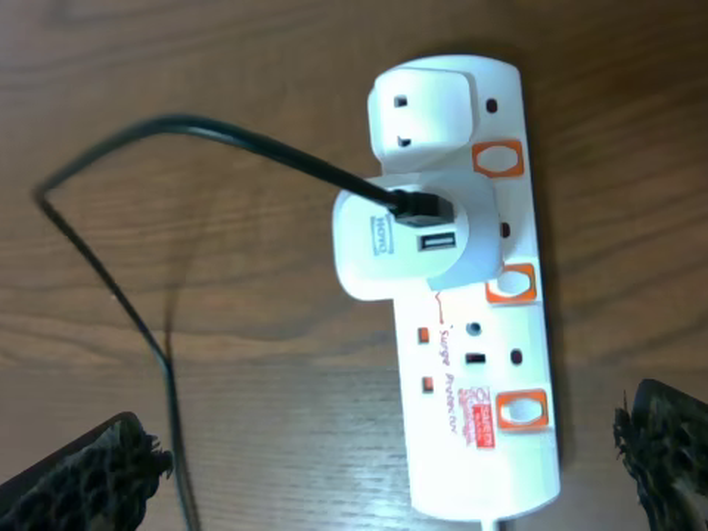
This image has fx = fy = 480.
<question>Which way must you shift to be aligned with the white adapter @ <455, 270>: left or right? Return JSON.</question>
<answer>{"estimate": "right"}</answer>
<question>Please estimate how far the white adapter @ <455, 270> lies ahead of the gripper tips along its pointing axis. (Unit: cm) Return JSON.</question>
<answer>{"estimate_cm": 9.2}</answer>
